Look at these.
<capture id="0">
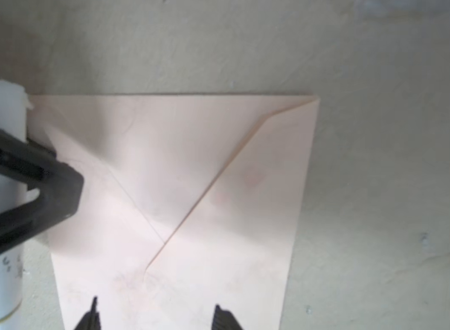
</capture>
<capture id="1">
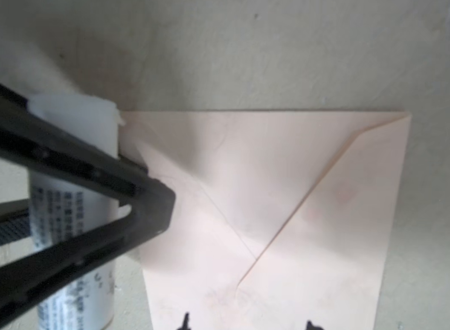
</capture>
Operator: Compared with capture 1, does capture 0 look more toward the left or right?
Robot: Right
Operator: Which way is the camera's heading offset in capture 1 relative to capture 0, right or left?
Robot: Left
